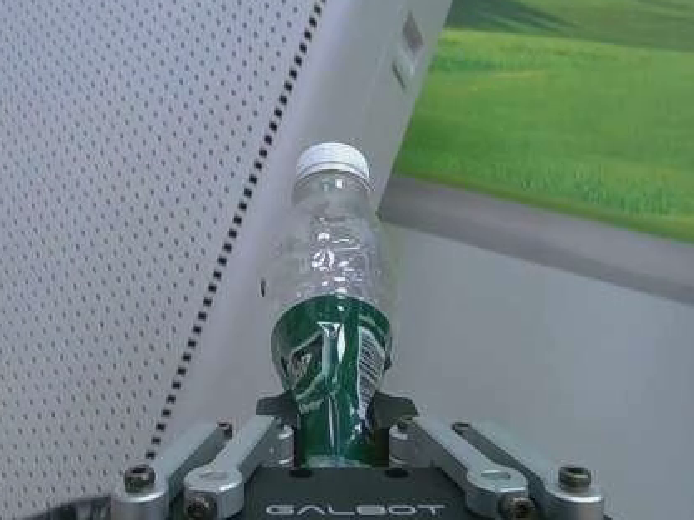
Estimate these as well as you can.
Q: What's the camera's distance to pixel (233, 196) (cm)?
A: 61.9 cm
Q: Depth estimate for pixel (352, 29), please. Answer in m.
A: 0.657 m
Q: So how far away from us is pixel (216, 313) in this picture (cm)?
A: 61.1 cm
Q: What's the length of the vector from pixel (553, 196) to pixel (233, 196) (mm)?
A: 599 mm
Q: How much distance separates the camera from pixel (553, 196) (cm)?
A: 103.6 cm
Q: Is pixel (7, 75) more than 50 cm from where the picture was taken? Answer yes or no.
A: yes
